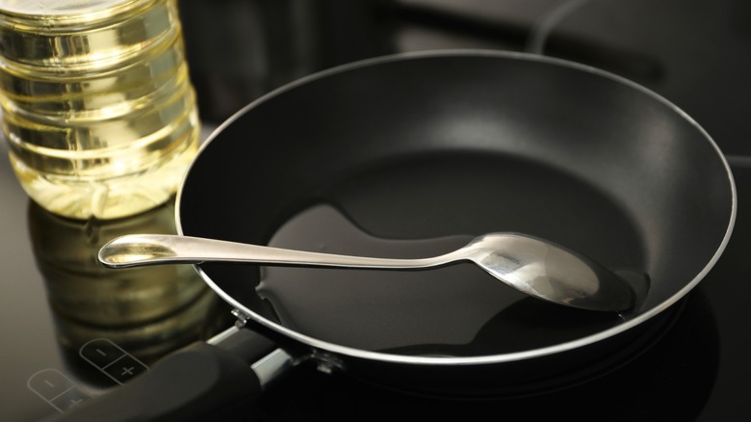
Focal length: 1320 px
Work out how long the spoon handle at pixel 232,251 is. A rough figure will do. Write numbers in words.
thirteen centimetres
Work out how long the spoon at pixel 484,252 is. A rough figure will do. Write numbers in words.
twenty-one centimetres
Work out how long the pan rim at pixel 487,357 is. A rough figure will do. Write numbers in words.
twenty centimetres
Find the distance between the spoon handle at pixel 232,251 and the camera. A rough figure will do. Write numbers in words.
fifty-two centimetres
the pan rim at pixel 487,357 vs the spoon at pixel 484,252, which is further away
the spoon
